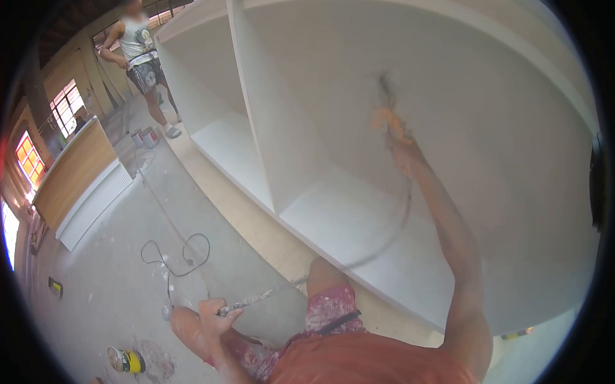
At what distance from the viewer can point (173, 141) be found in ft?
5.02

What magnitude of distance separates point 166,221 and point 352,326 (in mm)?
1263

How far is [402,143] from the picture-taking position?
403mm

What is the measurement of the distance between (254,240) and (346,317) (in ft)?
1.89

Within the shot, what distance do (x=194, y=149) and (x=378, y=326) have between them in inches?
65.75

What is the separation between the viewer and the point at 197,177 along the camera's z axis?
3.969 feet

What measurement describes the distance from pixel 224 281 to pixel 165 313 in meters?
0.37

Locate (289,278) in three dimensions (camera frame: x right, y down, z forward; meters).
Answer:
(-0.077, 0.385, 0.819)

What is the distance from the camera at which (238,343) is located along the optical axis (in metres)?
0.41

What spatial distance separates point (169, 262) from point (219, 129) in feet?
2.81

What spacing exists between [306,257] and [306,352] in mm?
476

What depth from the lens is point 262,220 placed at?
0.96m

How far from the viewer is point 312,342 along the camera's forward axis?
451 millimetres

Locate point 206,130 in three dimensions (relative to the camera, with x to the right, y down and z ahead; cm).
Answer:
(-62.0, -37.1, 104.9)

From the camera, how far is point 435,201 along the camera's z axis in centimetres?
36.9

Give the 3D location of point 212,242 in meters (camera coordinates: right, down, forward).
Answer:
(-0.531, 0.289, 0.987)

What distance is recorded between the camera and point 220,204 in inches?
41.75

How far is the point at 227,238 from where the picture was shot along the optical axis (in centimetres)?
97.9
